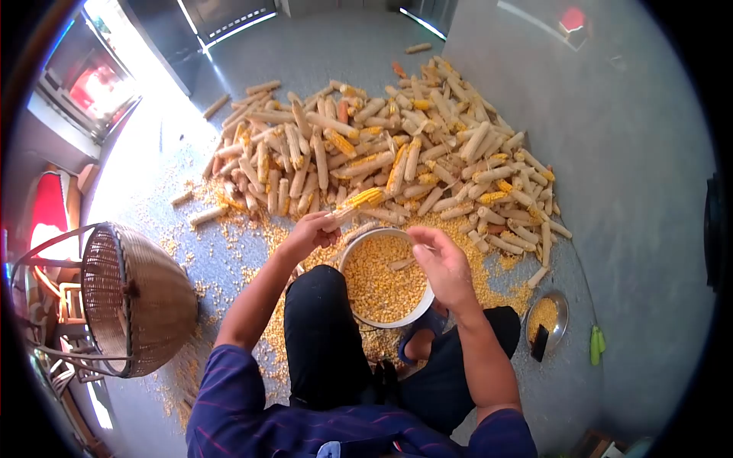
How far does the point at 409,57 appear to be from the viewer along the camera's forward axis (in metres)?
1.048

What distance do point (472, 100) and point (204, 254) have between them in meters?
1.427

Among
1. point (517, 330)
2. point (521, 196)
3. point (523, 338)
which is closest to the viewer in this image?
point (517, 330)

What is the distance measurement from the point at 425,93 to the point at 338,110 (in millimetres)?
456

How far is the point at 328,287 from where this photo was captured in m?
0.387

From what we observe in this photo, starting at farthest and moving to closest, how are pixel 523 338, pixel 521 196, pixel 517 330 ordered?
pixel 523 338 → pixel 521 196 → pixel 517 330

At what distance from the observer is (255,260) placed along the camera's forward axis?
0.808 metres

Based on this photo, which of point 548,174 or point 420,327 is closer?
point 420,327

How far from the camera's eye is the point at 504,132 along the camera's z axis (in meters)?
0.942

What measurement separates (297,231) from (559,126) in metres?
1.138

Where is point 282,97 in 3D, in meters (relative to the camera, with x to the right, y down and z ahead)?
(-0.390, -0.640, 0.943)

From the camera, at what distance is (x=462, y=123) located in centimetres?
78.6

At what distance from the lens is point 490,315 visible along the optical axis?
0.366 m

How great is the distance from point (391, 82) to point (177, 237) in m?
1.248

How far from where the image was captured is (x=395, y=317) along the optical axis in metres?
0.598

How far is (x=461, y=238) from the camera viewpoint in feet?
2.762

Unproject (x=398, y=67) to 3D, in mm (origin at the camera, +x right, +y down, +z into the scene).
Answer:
(174, -846, 995)

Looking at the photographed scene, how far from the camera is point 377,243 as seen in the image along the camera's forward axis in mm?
629

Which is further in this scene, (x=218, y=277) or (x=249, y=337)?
(x=218, y=277)

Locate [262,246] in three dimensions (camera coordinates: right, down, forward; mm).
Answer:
(-382, 56, 820)

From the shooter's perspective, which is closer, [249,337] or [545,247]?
[249,337]

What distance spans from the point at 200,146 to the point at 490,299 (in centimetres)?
150.7

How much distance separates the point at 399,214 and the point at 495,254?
1.437ft
